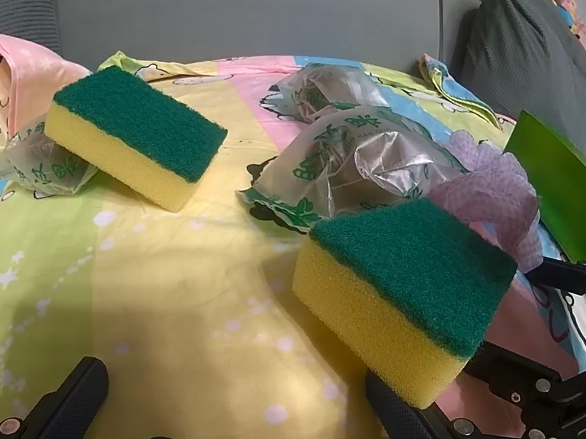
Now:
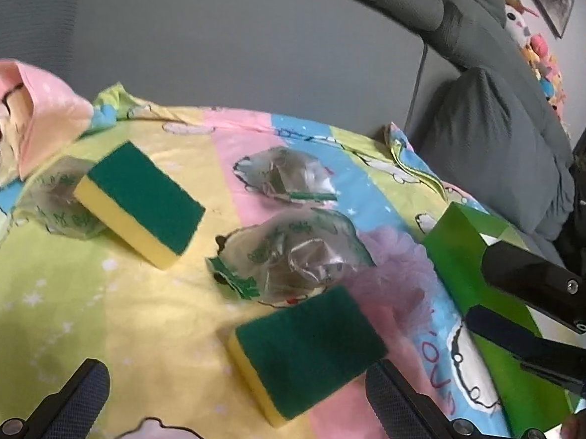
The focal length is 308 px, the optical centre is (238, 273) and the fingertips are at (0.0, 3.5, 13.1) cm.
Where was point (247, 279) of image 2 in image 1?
[297, 204]
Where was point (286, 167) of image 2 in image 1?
[323, 79]
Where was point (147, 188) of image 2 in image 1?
[140, 107]
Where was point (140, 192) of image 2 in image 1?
[129, 111]
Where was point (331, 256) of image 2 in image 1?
[414, 154]
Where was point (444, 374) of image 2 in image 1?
[562, 322]
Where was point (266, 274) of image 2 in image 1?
[325, 187]
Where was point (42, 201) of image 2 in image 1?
[19, 161]
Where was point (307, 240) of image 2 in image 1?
[376, 133]
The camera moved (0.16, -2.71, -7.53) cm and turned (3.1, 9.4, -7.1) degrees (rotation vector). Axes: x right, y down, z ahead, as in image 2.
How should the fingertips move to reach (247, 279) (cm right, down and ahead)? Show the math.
Same point in image 1: (297, 204)
Lens distortion: small
Without the rotation = (297, 204) rotated by (-3.1, -9.4, 7.1) degrees = (252, 227)
Shift in y = 227 - 279 = -52 px
Pixels from centre = 227 - 273 = -46 px
Depth = (focal length * move down - pixels from centre * move ahead) / shift = (308 * (-2.71) - (-46) * (-7.53)) / (-52) = (-834.68 - 346.38) / (-52) = -1181.06 / (-52) = 22.7 cm
Right of the camera = (x - centre x) * depth / focal length = (247 - 238) * 22.7 / 308 = 0.7 cm
Down from the camera = (y - centre y) * depth / focal length = (279 - 273) * 22.7 / 308 = 0.4 cm
Offset = (right, down, depth) - fingertips = (0.7, 0.4, 22.7) - (0.0, 3.5, 13.1) = (0.7, -3.1, 9.6) cm
Is that point where the fingertips would close? no
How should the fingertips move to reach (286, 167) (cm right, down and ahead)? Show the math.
Same point in image 1: (323, 79)
Lens distortion: too large to triangulate
Estimated depth ≈ 28.8 cm
Right of the camera ≈ 4.7 cm
Down from the camera ≈ -10.4 cm
Offset = (right, down, depth) - fingertips = (4.7, -10.4, 28.8) - (0.0, 3.5, 13.1) = (4.7, -13.9, 15.7) cm
Is that point where the fingertips would close? no
